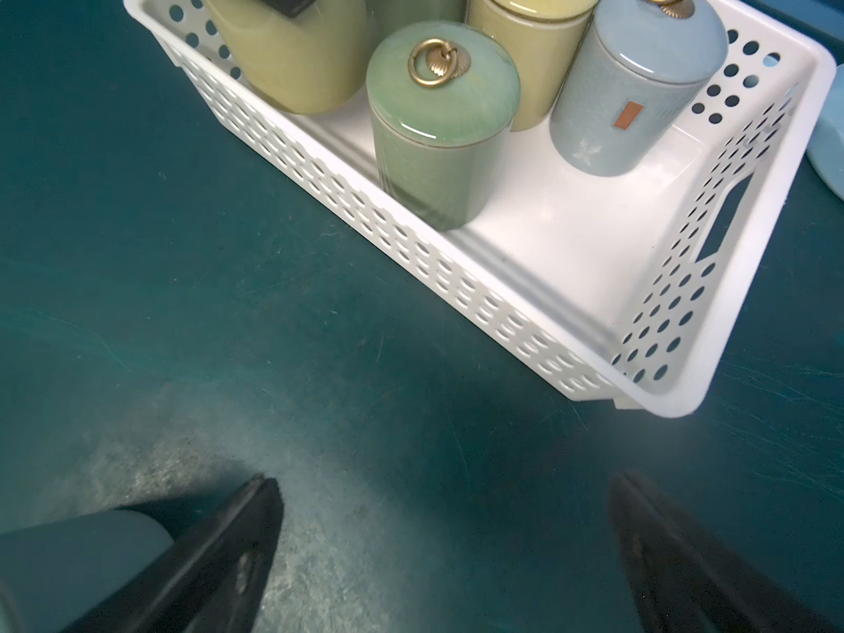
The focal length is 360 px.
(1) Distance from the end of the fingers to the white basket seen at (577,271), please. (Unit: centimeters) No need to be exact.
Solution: approx 20 cm
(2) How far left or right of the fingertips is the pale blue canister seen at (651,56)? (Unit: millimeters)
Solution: About 120 mm to the right, I think.
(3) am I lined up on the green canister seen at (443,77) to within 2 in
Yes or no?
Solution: no
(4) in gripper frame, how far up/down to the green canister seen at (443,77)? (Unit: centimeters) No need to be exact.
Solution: Go 10 cm up.
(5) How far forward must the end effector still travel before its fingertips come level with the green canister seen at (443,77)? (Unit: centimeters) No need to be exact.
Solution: I'd say 14 cm.
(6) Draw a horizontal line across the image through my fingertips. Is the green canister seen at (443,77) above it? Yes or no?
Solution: Yes.
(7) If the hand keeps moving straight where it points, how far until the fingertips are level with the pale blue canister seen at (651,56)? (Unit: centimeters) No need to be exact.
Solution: The pale blue canister seen at (651,56): 18 cm.
